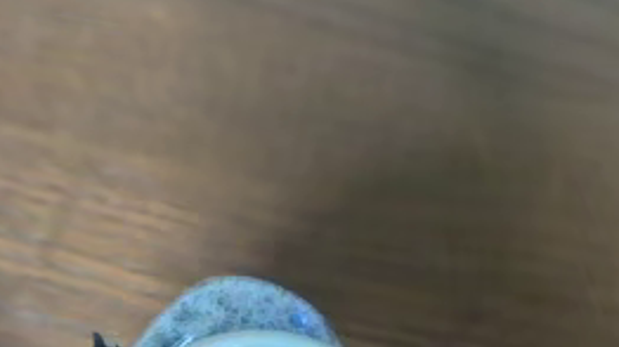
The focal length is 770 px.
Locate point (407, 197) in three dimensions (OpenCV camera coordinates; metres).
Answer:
(0.034, 0.008, 0.273)

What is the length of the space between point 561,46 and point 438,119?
0.206 feet

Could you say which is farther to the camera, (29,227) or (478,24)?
(478,24)

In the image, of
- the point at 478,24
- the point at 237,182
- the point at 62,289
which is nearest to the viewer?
the point at 62,289

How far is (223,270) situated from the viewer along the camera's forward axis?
0.254m

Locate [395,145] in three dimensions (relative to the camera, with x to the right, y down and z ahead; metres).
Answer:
(0.031, -0.011, 0.279)

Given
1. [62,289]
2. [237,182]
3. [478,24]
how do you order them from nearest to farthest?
[62,289] → [237,182] → [478,24]

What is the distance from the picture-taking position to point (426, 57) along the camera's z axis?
11.50 inches

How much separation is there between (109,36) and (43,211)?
68 millimetres

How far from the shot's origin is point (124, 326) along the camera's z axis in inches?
9.56

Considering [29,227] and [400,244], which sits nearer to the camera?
[29,227]

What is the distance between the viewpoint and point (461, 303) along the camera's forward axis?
26.5 cm

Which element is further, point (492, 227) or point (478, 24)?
point (478, 24)

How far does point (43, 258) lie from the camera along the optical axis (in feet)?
0.804

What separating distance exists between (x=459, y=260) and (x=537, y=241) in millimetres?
30

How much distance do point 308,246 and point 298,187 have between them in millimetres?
21

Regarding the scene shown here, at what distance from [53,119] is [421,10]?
145 millimetres

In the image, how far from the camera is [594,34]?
30.9 centimetres

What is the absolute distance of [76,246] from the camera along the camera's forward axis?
24.8 centimetres

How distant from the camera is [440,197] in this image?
0.903ft

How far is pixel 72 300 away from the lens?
9.54 inches

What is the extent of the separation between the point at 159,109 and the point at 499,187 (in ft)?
0.409

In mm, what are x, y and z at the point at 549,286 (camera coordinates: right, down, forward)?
(82, 39, 272)
